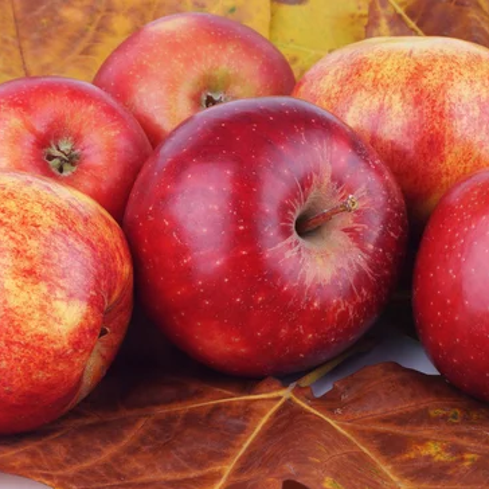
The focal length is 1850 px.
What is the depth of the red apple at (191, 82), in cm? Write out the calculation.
Opposite edges: (115, 99), (267, 39)
Real span ~ 5.2 cm
Apparent span = sqrt((267 - 115)**2 + (99 - 39)**2) = 163 px
Depth = focal length * real span / apparent span = 1850 * 5.2 / 163 = 59.0 cm
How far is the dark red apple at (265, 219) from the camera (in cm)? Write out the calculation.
Opposite edges: (123, 224), (408, 224)
Real span ~ 7.7 cm
Apparent span = 408 - 123 = 285 px
Depth = focal length * real span / apparent span = 1850 * 7.7 / 285 = 50.0 cm
